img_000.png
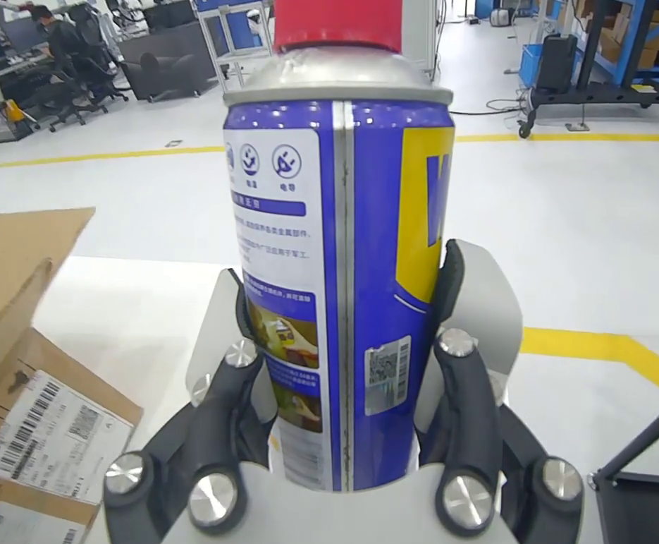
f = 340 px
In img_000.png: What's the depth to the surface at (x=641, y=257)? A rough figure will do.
112 cm
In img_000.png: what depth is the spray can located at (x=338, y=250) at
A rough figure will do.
8 cm
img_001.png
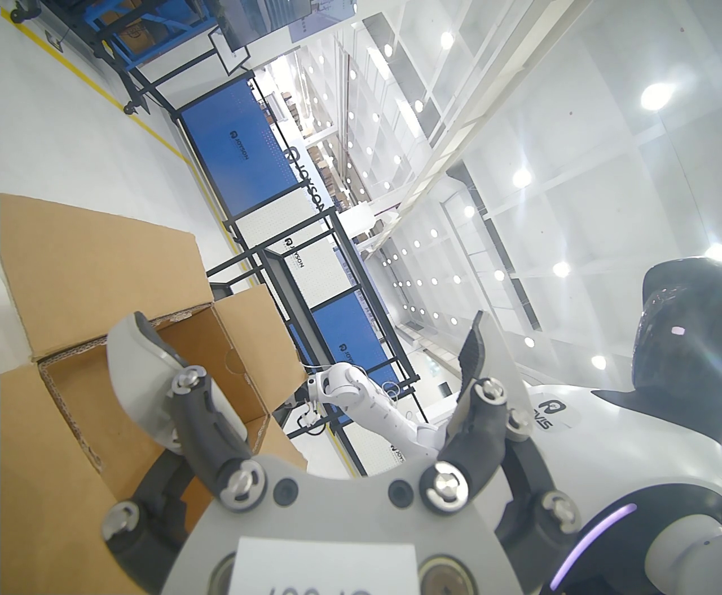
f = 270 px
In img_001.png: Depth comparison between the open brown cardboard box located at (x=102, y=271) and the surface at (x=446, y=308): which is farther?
The surface at (x=446, y=308)
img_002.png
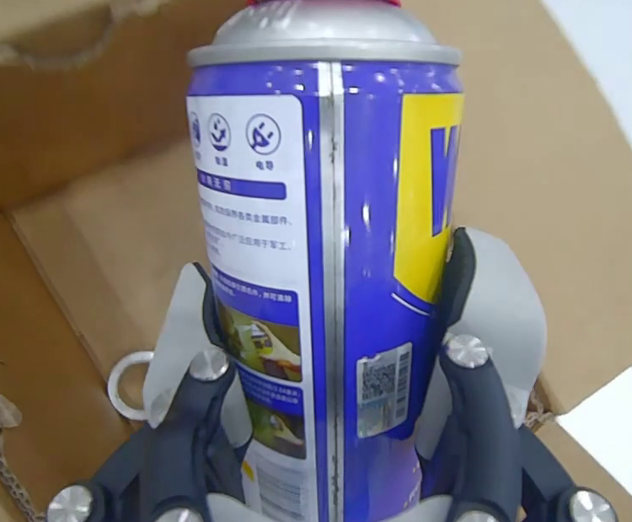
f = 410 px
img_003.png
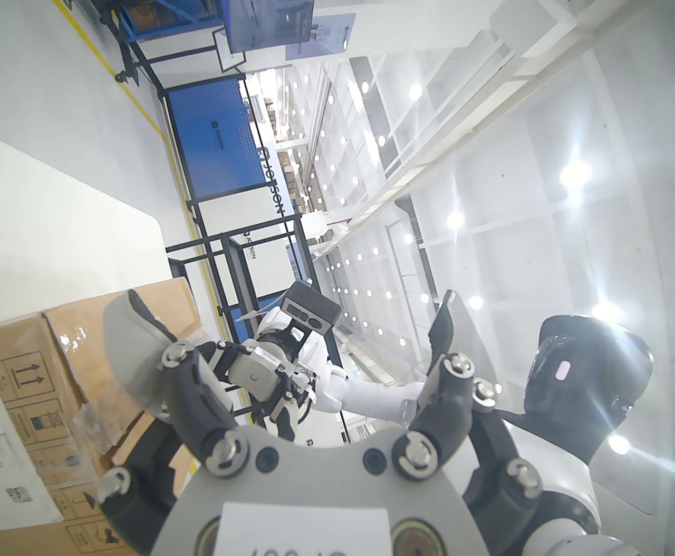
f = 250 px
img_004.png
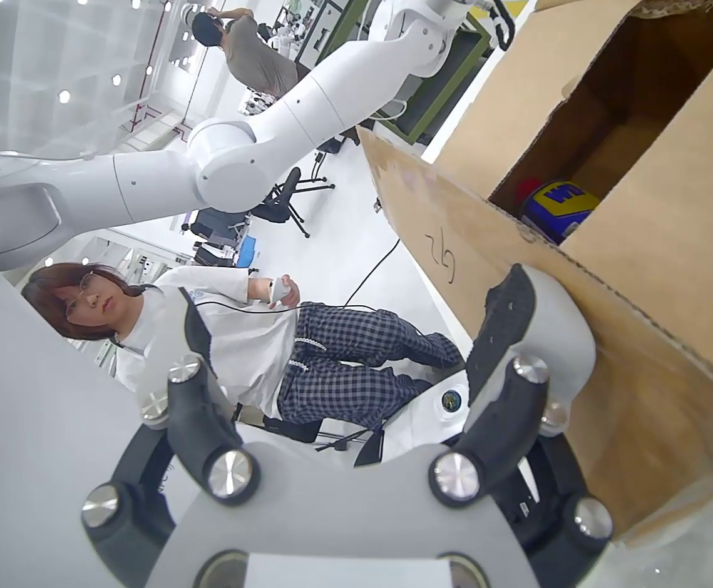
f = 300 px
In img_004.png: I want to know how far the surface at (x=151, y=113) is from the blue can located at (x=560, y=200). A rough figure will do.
688 cm
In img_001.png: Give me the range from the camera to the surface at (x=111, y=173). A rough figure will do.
158 cm
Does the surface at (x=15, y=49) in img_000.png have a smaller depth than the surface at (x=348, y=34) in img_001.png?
Yes
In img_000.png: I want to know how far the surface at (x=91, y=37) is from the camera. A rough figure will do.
381 cm
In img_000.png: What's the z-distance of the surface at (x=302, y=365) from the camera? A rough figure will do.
10 cm
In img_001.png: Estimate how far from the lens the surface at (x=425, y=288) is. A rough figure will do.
753 cm
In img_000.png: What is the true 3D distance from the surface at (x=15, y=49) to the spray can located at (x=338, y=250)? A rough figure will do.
548 cm
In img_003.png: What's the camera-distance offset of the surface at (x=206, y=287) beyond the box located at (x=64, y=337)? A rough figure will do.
284 cm
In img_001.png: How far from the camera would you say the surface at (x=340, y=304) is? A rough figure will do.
325 cm
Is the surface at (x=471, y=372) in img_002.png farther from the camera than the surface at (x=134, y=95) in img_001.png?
No
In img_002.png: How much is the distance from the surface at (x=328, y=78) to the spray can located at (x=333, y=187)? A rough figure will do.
2 cm
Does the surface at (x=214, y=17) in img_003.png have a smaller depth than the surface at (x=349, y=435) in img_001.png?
Yes
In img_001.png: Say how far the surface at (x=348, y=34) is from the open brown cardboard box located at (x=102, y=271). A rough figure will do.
696 cm
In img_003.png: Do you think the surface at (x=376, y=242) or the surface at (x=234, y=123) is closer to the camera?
The surface at (x=234, y=123)
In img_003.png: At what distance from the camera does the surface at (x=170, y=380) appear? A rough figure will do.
7 cm
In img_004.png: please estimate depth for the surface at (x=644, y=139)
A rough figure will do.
27 cm
